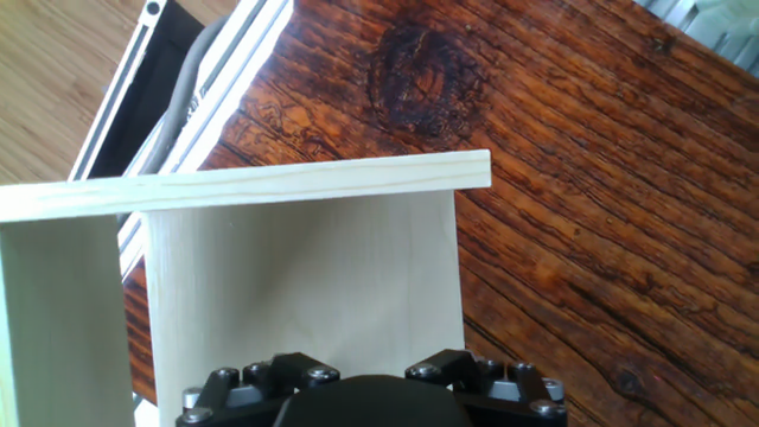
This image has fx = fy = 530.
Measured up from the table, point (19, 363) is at 363 mm.
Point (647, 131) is 0 mm above the table.
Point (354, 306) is 256 mm above the table.
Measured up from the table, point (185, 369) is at 255 mm.
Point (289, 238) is 256 mm above the table.
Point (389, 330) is 257 mm above the table.
